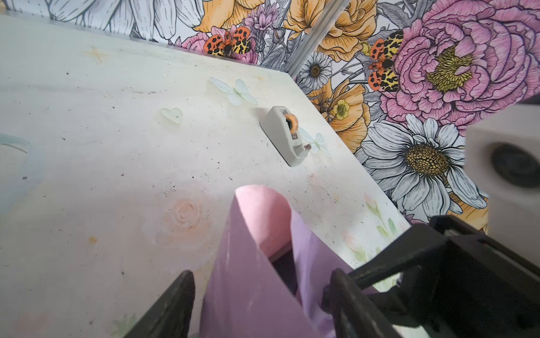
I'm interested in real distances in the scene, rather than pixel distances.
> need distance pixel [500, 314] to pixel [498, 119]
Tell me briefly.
Just about 3.4 in.
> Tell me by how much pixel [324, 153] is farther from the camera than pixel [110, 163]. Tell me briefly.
By about 12.9 in.
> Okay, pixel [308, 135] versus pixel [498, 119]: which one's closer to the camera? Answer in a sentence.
The closer one is pixel [498, 119].
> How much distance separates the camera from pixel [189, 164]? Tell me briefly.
Estimated at 11.3 in.
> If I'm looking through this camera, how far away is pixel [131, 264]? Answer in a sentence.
I'd estimate 7.4 in.
